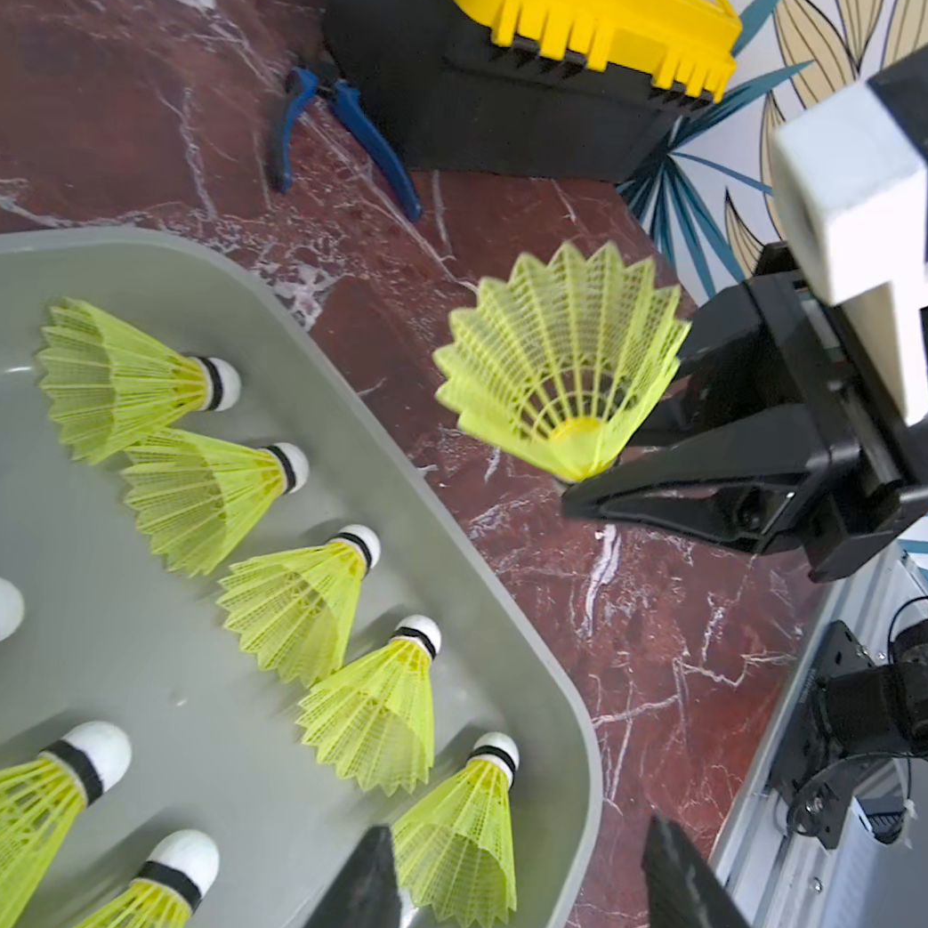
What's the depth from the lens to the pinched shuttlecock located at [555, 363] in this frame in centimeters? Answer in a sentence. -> It's roughly 18.1 cm from the lens.
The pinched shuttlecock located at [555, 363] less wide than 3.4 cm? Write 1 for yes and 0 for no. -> 0
